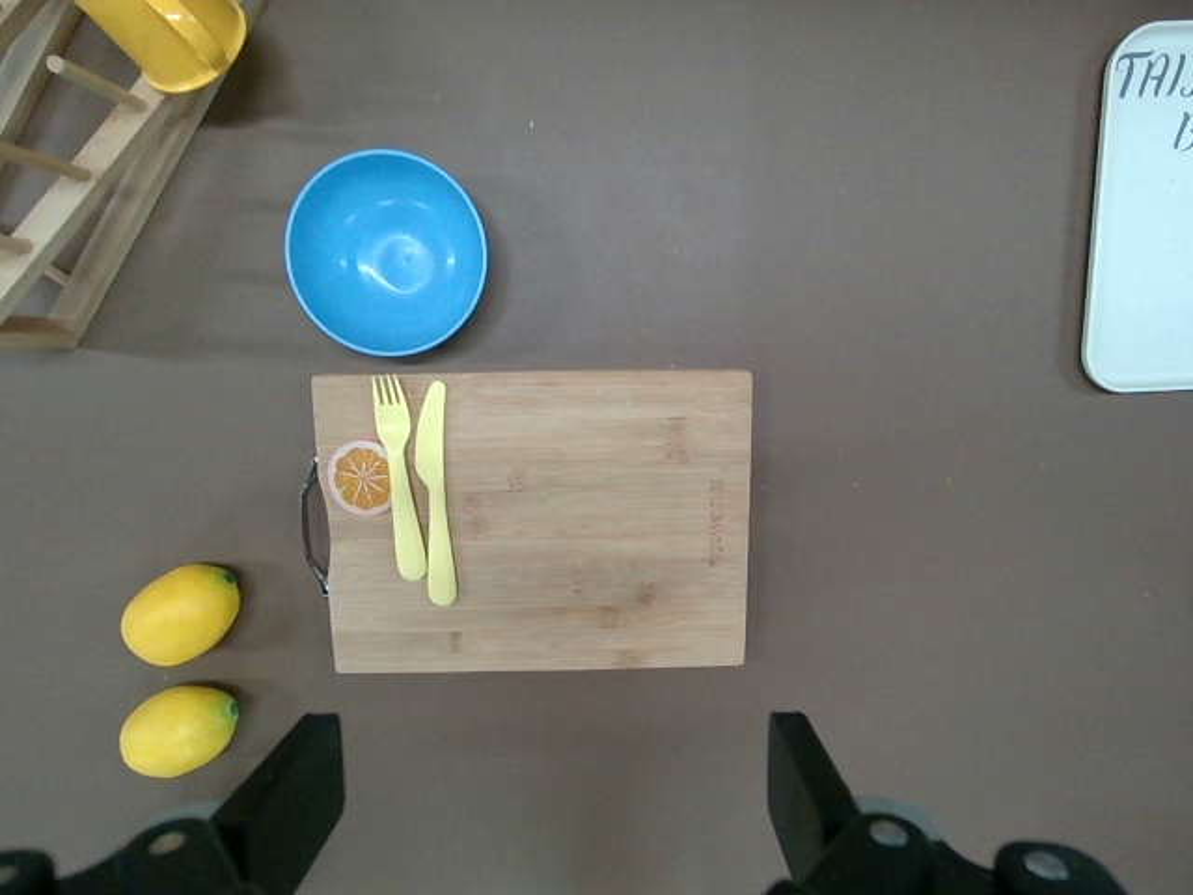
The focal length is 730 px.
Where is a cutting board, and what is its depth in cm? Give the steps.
Location: (562, 513)
Edges: (329, 525), (748, 518)
Size in pixels = √((748 - 329)² + (525 - 518)²) = 419 px
Actual size ≈ 32.3 cm
Distance from the camera = focal length · actual size / size in pixels = 730 · 32.3 / 419 = 56.3 cm
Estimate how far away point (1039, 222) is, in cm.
54.3
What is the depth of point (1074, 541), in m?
0.587
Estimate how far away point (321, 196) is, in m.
0.482
